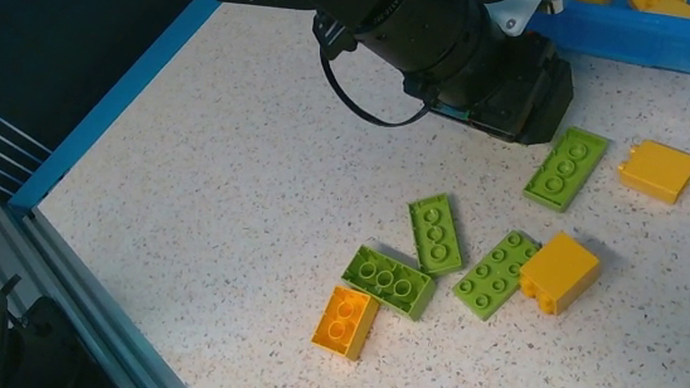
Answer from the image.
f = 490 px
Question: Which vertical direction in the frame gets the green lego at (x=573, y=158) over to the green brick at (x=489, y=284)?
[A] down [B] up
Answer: A

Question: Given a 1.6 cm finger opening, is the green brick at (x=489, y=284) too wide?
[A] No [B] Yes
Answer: B

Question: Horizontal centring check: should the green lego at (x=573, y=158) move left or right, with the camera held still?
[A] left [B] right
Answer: A

